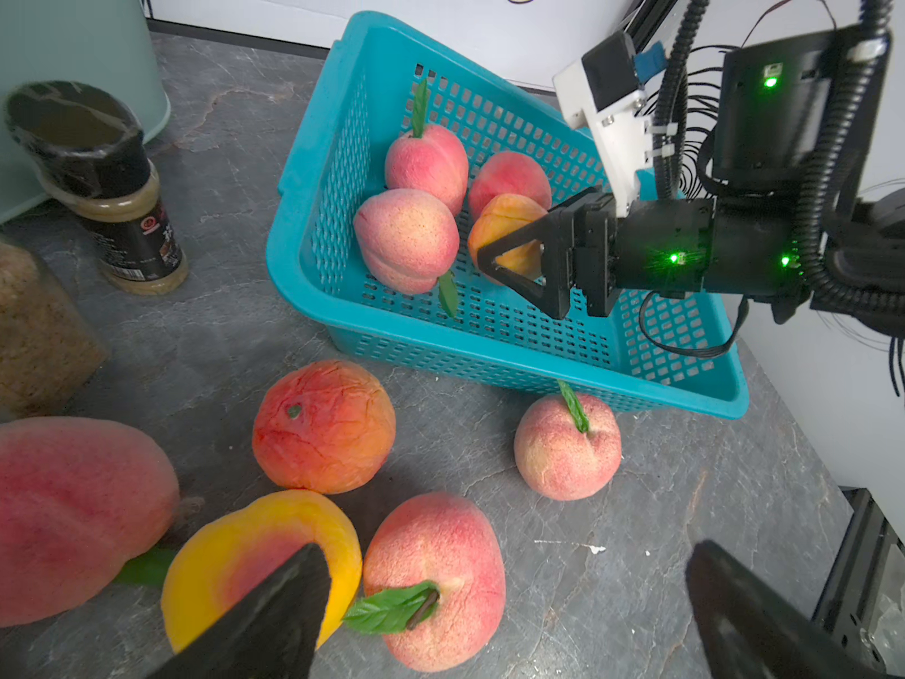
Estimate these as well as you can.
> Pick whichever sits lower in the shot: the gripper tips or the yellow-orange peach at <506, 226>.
The gripper tips
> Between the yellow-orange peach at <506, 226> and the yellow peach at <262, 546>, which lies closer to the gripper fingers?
The yellow peach
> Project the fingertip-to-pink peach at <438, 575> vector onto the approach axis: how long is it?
~0.057 meters
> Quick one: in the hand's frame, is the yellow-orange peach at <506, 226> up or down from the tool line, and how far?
0.033 meters up
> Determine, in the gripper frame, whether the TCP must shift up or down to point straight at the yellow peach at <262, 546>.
Down
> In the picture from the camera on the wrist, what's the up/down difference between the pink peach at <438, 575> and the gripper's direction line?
0.093 meters down
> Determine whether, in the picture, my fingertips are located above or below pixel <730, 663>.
Above
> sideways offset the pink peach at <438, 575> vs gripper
0.034 meters to the left
